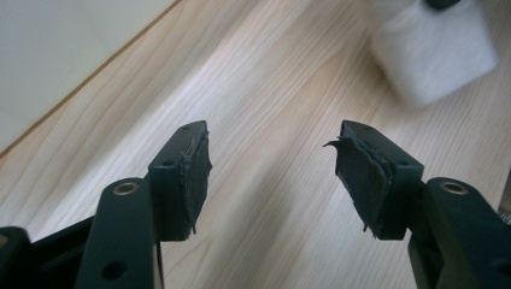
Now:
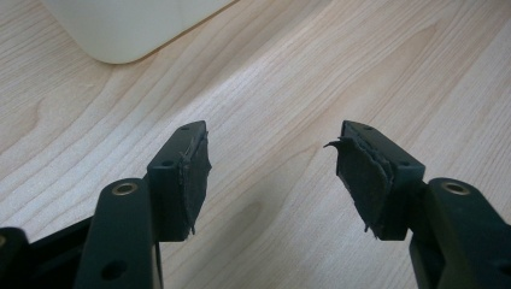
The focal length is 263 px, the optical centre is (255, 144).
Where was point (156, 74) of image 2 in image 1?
[3, 186]
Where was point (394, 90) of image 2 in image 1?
[298, 147]
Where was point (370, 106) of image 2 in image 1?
[270, 174]
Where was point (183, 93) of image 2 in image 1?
[41, 205]
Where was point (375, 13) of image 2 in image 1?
[271, 51]
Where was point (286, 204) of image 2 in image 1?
out of view
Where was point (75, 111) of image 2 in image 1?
out of view
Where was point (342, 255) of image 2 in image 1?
out of view
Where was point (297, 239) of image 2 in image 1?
out of view
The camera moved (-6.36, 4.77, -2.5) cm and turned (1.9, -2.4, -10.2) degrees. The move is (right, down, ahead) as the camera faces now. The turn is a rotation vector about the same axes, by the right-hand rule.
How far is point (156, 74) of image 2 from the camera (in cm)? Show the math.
In image 1: (3, 186)
Lens distortion: small
With the camera's turn undone = (3, 186) rotated by (-1.9, 2.4, 10.2) degrees = (19, 150)
Shift in x = 19 - 156 = -137 px
Pixels from centre = 19 - 255 = -236 px
Depth = (focal length * move right - pixels from centre * move ahead) / shift = (263 * (-6.36) - (-236) * (-2.5)) / (-137) = (-1672.68 - 590) / (-137) = -2262.68 / (-137) = 16.5 cm
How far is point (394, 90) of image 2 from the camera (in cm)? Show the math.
In image 1: (298, 147)
Lens distortion: small
With the camera's turn undone = (298, 147) rotated by (-1.9, 2.4, 10.2) degrees = (307, 164)
Shift in x = 307 - 394 = -87 px
Pixels from centre = 307 - 255 = 52 px
Depth = (focal length * move right - pixels from centre * move ahead) / shift = (263 * (-6.36) - 52 * (-2.5)) / (-87) = (-1672.68 - (-130)) / (-87) = -1542.68 / (-87) = 17.7 cm
